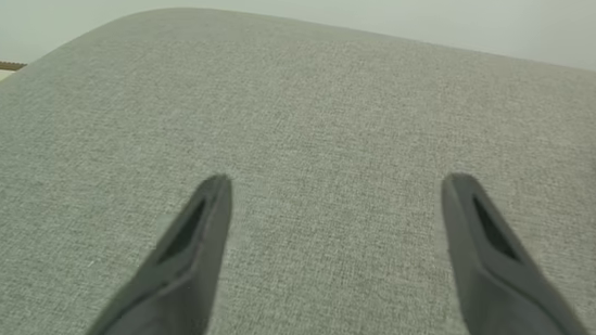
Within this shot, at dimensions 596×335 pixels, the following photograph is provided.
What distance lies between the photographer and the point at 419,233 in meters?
0.240

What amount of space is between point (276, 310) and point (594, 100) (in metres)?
0.287

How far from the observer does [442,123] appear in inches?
12.42

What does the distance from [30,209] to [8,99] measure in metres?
0.129

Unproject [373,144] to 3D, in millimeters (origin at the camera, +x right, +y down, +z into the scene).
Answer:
(42, -13, 293)

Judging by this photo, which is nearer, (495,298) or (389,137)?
(495,298)

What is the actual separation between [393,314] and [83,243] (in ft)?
0.447

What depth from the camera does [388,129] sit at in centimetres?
30.7

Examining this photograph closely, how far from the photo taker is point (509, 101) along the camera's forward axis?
34.9cm

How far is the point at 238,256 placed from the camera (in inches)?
9.05

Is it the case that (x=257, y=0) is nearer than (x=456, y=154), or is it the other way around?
(x=456, y=154)

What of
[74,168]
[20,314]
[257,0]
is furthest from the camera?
[257,0]

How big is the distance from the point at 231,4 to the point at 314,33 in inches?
9.29

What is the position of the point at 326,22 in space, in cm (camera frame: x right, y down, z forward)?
(3.3, -17.6, 63.0)

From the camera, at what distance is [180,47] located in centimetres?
41.0

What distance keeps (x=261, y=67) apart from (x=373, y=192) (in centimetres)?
15.4

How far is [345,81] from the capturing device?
1.173 feet

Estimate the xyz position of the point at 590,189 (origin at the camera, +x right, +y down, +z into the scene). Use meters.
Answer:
(0.151, 0.012, 0.267)

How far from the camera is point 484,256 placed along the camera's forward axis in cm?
8.2

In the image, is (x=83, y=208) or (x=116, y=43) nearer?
(x=83, y=208)

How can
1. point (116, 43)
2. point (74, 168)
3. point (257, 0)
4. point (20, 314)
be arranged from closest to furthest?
point (20, 314) < point (74, 168) < point (116, 43) < point (257, 0)

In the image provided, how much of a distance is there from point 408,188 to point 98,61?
10.10 inches

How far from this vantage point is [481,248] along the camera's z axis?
8.4cm
